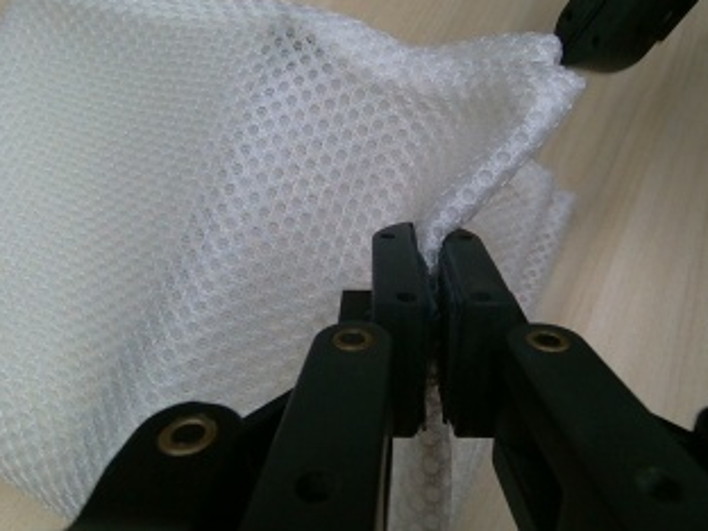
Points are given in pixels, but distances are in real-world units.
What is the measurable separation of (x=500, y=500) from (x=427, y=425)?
0.194 ft

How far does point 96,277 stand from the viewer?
16.6 centimetres

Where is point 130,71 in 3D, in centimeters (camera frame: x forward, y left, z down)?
(18.2, 8.0, -7.0)

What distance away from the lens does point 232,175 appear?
0.153 meters

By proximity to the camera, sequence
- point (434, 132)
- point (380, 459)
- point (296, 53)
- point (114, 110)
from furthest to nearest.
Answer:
point (114, 110) → point (296, 53) → point (434, 132) → point (380, 459)

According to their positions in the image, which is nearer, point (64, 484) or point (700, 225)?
point (64, 484)

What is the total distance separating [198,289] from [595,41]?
0.129 metres

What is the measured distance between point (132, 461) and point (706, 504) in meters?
0.060

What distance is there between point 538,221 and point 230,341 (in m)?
0.108

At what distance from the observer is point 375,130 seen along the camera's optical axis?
143mm

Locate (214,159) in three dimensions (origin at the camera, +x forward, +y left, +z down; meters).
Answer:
(0.158, 0.044, -0.033)

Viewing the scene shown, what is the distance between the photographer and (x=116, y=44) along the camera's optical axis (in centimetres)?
18.4

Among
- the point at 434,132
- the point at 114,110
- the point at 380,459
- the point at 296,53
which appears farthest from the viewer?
the point at 114,110

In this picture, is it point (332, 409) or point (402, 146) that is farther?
point (402, 146)

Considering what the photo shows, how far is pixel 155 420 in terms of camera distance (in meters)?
0.064

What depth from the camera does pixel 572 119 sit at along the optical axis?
0.633ft

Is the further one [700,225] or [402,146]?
[700,225]

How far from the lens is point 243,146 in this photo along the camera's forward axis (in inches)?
6.07

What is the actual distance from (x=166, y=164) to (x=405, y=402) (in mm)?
125

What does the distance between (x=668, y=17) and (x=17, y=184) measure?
8.25 inches

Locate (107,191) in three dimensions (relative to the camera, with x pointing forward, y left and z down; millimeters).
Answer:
(175, 84, -25)

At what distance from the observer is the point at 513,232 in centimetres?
16.0

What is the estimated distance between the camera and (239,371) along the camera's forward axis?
139 millimetres
